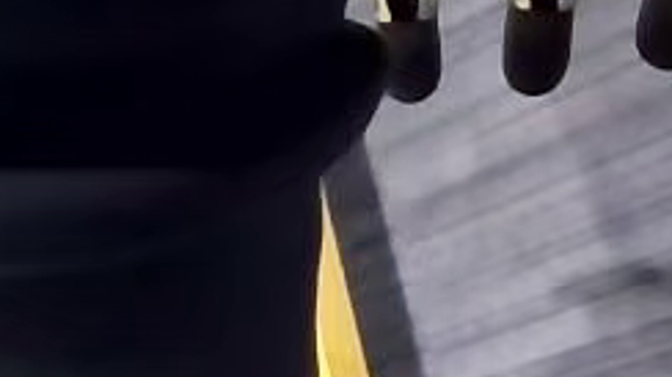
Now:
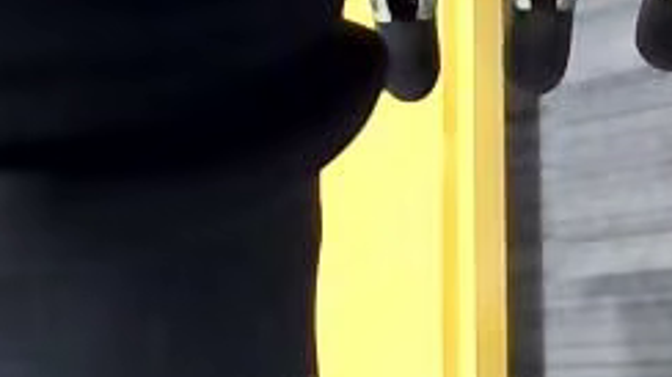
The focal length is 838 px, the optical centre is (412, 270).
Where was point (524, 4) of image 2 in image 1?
on the gripper
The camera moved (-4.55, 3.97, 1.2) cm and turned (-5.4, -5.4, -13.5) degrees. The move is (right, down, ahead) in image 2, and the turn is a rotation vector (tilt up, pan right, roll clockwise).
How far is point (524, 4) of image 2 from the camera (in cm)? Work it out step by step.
Same point in image 1: it moves with the camera, so can't triangulate
Estimated depth ~ 19.1 cm
